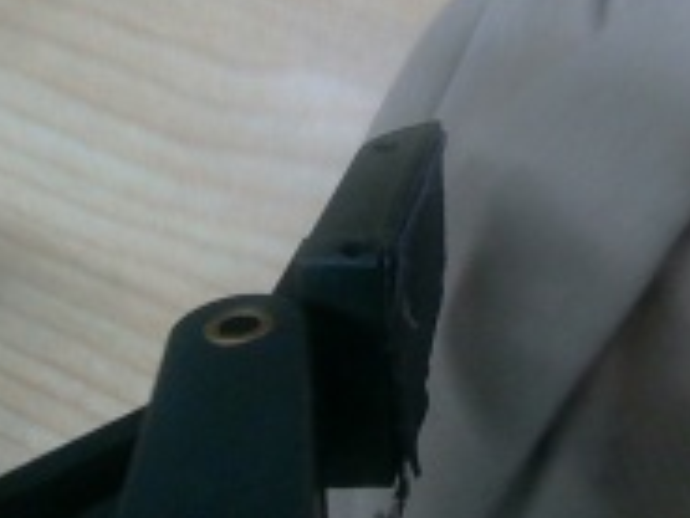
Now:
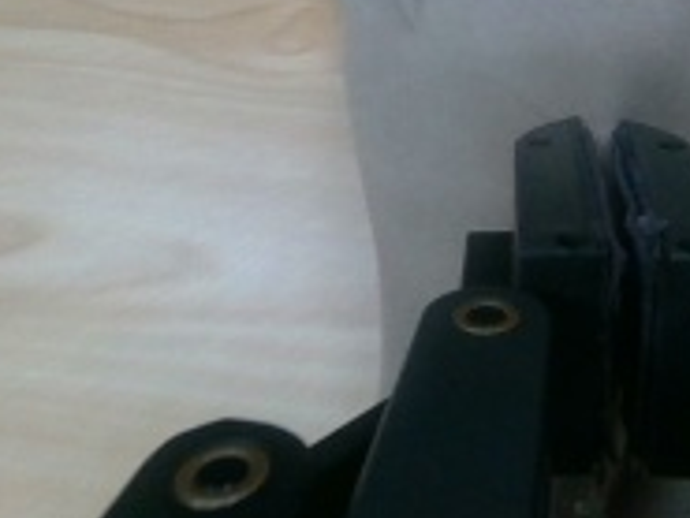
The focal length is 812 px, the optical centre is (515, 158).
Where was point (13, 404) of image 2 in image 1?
out of view
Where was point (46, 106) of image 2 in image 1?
out of view
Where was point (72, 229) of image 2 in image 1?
out of view
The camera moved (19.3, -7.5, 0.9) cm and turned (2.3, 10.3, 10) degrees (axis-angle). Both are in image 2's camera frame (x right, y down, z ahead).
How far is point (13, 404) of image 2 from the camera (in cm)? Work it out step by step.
In image 1: out of view, so can't triangulate
Depth by eye ≈ 14.9 cm
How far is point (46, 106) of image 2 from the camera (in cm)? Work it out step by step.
In image 1: out of view, so can't triangulate
Depth by eye ≈ 18.2 cm
